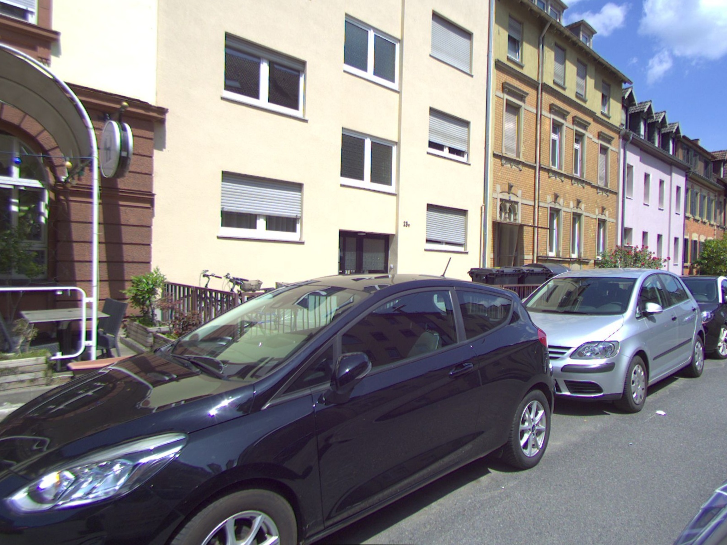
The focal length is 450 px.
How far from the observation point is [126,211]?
7889 millimetres

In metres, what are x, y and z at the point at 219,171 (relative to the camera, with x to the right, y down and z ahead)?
(-2.90, -1.97, 9.10)

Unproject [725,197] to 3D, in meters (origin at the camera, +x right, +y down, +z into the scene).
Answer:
(28.91, -5.73, 35.72)

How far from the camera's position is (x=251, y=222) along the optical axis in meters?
10.00

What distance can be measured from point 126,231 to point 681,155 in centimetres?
3001

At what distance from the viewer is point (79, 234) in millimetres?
7437

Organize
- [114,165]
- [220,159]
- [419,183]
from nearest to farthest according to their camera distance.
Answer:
1. [114,165]
2. [220,159]
3. [419,183]

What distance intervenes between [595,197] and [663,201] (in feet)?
31.7

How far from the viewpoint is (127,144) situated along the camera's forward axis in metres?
6.75

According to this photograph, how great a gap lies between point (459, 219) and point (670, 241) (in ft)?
65.3

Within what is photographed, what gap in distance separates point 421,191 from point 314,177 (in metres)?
3.67

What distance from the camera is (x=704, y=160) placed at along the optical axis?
32.6m

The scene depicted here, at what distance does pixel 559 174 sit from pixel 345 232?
10588mm

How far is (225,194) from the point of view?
9.29m

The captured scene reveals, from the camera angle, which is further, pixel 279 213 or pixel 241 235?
pixel 279 213

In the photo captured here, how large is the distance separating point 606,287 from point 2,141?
1028 cm

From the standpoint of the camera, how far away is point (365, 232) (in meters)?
11.9

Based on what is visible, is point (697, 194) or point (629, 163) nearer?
point (629, 163)

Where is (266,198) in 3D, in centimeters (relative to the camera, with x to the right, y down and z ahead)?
(-213, -156, 989)

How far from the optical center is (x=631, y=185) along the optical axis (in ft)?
75.5

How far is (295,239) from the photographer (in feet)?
33.7

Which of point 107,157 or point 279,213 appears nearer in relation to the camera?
point 107,157

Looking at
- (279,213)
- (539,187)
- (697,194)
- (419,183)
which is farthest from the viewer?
(697,194)
